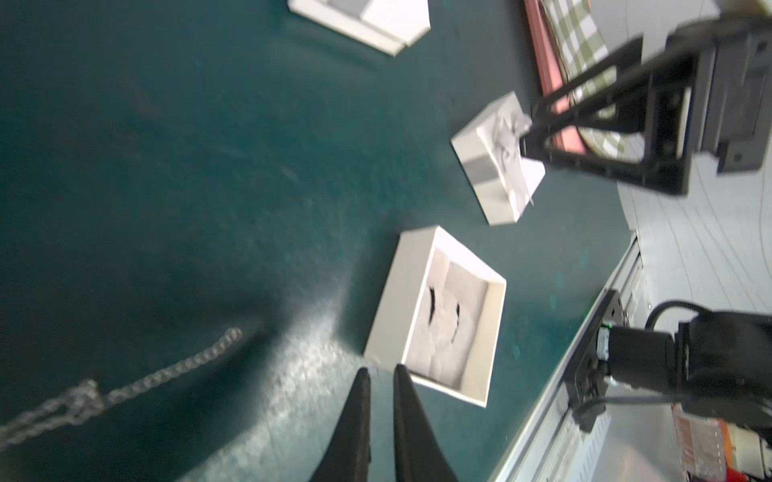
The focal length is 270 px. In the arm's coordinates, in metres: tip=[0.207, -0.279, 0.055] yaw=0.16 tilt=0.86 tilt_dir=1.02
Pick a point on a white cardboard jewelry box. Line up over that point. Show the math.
White cardboard jewelry box: pixel (387, 24)
Spot straight below the gripper: (324, 355)
Error right in the picture ≈ 0.023 m
Error up in the picture ≈ 0.167 m
Picture right, in the arm's axes = (cos(yaw), sin(yaw)) = (cos(0.16), sin(0.16)) = (0.987, 0.159)
Picture up, in the arm's axes = (-sin(yaw), cos(yaw)) = (-0.159, 0.987)
Move = error right · picture right + error up · picture up = 0.023 · (0.987, 0.159) + 0.167 · (-0.159, 0.987) = (-0.004, 0.168) m
Goal = tip + move = (0.207, -0.279) + (-0.004, 0.168) = (0.203, -0.111) m
Distance to move = √((-0.004)² + 0.168²) = 0.168 m
Lined up before moving (within 0.02 m)? 0.168 ≥ 0.02, so no
